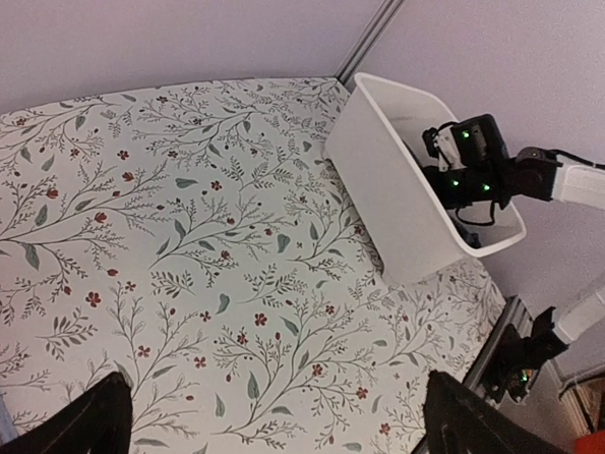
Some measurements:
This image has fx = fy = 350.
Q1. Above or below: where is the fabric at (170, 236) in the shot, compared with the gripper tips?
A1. Above

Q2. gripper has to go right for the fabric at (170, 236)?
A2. No

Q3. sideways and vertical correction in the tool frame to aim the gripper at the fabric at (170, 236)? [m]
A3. Left: 0.13 m, down: 0.11 m

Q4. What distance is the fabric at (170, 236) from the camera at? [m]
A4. 0.42 m

